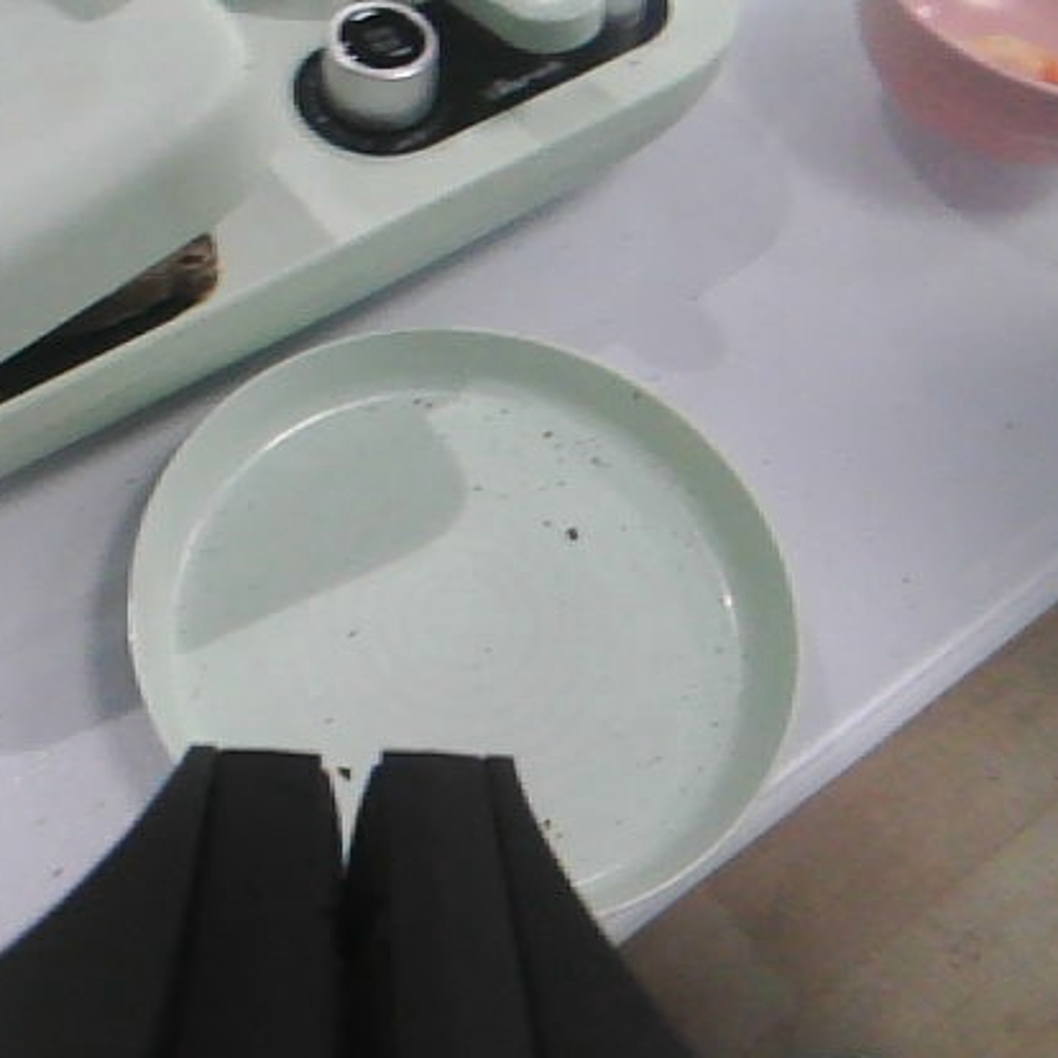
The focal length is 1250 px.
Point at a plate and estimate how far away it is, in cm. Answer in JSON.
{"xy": [461, 543], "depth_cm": 37.2}
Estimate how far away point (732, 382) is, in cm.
41.1
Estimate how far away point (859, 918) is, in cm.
106.6
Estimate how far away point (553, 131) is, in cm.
37.7
